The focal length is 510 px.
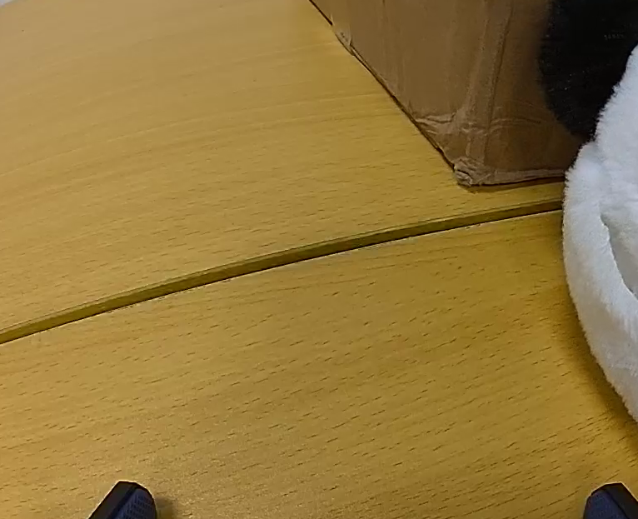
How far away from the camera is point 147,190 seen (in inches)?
8.30

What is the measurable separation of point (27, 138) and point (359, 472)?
0.869 feet

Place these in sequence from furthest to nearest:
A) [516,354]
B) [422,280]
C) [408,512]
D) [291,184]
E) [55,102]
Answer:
[55,102]
[291,184]
[422,280]
[516,354]
[408,512]

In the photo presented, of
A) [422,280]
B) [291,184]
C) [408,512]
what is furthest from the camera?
[291,184]

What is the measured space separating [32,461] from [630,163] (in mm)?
180

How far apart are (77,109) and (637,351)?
0.304 meters

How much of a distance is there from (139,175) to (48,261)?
0.185 feet

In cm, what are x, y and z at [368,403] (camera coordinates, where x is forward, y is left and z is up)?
(13.5, -1.3, -3.9)

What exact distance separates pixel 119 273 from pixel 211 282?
37 millimetres

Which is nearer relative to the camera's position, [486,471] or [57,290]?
[486,471]

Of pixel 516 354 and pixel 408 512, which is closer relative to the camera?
pixel 408 512

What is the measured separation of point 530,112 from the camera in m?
0.168

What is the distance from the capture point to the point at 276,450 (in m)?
0.127

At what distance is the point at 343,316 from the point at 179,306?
5.4 centimetres

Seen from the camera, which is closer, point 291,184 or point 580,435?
point 580,435

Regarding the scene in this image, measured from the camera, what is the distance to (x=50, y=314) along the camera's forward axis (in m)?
0.167

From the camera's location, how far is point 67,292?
174 millimetres

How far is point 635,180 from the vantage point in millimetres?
98

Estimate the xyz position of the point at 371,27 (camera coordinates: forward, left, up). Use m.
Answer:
(0.236, -0.023, 0.116)

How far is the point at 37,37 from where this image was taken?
1.398 feet

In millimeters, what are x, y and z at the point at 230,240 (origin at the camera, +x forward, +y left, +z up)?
(183, 32, 7)

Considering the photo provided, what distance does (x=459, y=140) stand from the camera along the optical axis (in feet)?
0.596

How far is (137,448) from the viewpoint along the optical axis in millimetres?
130
